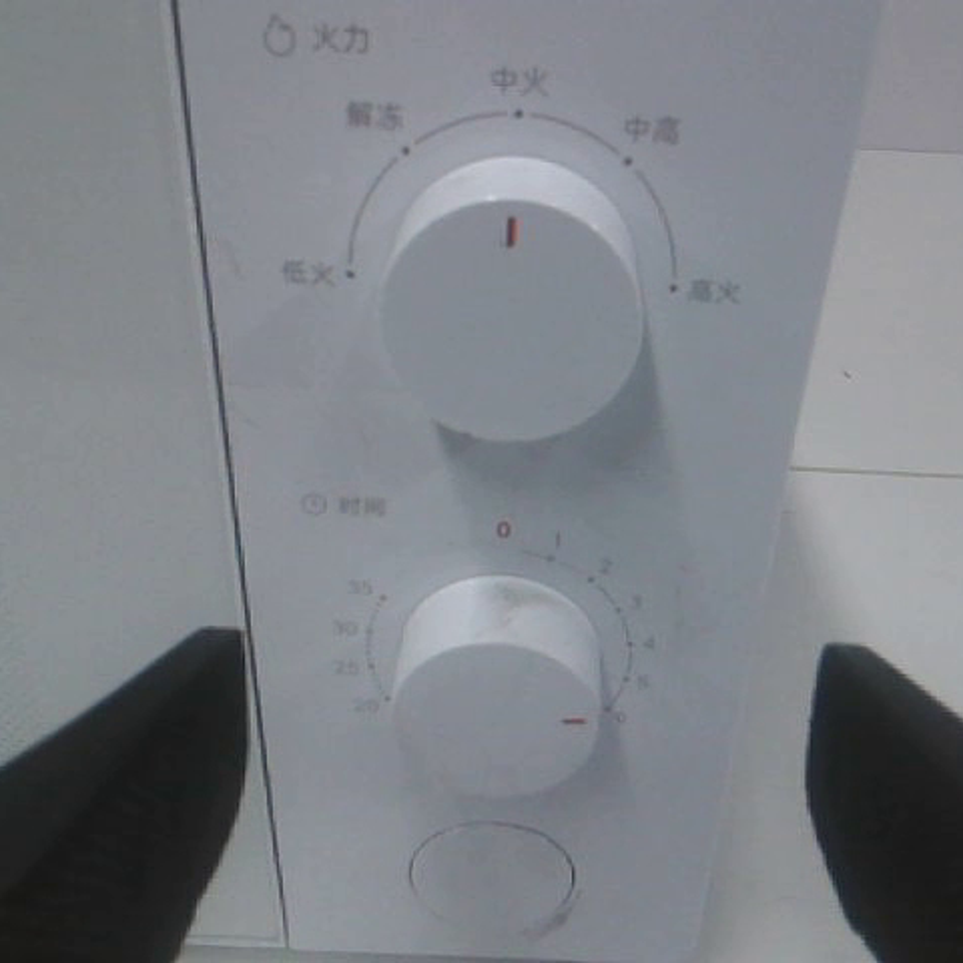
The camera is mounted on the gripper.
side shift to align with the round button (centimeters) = left: 0.9
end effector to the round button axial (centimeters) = 6.6
